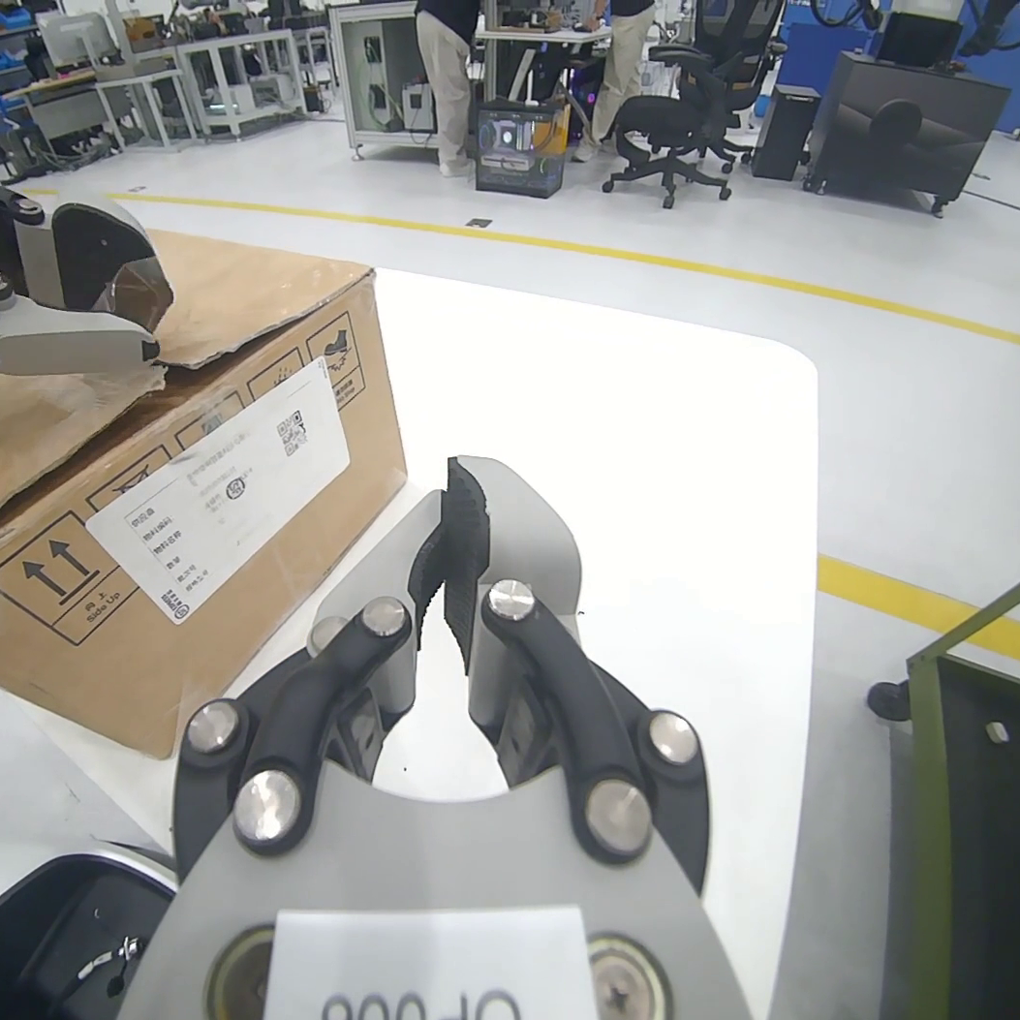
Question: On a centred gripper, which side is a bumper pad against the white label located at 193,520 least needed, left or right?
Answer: right

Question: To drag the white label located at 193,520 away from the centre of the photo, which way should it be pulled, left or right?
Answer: left

